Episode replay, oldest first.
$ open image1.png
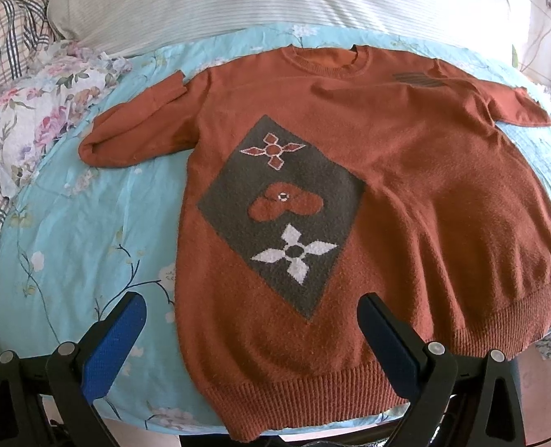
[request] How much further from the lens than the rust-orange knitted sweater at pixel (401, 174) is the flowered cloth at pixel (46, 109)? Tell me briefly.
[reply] It's 0.065 m deeper.
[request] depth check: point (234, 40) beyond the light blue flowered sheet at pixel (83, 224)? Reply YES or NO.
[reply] YES.
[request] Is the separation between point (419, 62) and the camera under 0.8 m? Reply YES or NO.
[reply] YES.
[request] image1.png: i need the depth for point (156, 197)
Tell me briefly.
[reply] I'd say 0.271 m.
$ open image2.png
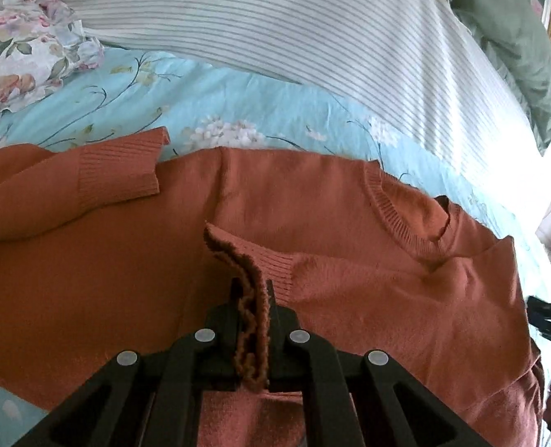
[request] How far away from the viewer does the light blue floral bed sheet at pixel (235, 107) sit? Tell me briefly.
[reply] 0.258 m from the camera.
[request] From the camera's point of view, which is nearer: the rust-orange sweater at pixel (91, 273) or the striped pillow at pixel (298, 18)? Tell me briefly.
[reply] The rust-orange sweater is closer to the camera.
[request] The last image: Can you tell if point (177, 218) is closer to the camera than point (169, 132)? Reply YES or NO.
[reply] YES.
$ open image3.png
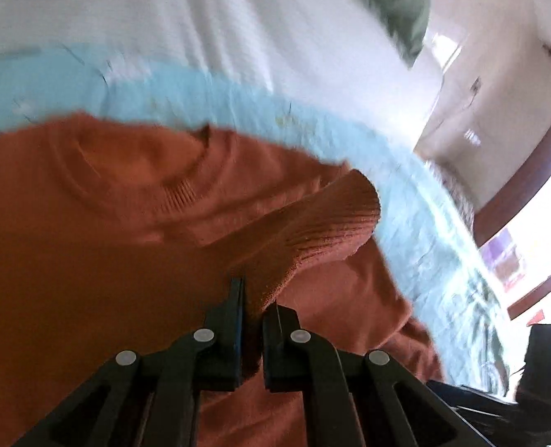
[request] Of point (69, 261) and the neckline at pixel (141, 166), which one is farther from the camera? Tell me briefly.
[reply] The neckline at pixel (141, 166) is farther.
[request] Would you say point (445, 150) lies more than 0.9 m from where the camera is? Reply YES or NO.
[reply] YES.
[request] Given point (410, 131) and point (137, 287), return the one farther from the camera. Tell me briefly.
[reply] Point (410, 131) is the farther one.
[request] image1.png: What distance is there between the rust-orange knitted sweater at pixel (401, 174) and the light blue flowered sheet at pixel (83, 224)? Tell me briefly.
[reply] Roughly 0.389 m.
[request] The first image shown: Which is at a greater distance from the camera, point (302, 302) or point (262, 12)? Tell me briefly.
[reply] That's point (262, 12).
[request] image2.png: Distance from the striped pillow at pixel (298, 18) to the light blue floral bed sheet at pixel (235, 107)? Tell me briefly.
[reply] Approximately 0.168 m.
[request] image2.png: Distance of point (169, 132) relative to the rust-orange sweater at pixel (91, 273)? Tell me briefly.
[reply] Close to 0.144 m.
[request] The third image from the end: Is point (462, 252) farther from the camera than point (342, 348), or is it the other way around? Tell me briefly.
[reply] point (462, 252)
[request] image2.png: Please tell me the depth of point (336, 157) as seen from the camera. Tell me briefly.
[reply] It's roughly 0.251 m from the lens.
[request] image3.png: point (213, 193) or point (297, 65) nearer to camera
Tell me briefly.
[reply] Should be point (213, 193).
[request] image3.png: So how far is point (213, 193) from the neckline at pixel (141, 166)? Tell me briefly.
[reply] Roughly 0.068 m.
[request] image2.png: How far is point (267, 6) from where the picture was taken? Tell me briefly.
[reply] Looks like 0.249 m.
